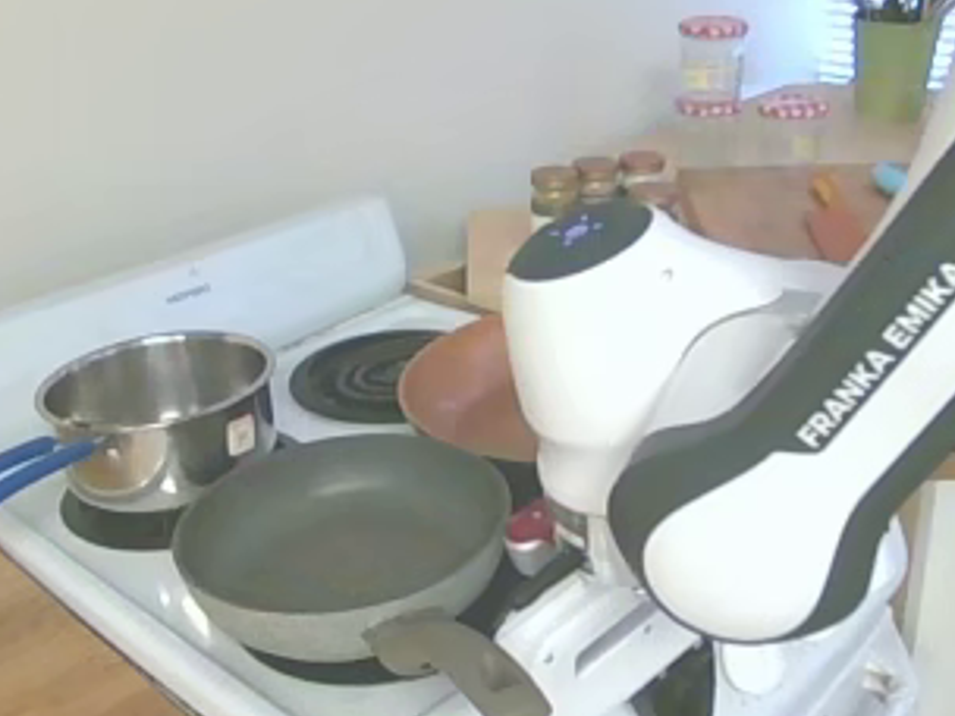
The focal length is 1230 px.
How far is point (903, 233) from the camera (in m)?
0.380
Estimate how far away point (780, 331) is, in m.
0.495
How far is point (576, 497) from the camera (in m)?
0.579
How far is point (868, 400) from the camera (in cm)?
40.1
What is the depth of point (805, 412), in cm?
41.1
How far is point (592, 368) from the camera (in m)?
0.534
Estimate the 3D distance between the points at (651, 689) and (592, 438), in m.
0.185
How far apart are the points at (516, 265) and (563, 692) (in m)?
0.217
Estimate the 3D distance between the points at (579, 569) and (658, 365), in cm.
12.6
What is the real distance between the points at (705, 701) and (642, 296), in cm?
28.7
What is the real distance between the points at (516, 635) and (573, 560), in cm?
4.6
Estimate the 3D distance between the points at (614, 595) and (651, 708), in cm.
10.7
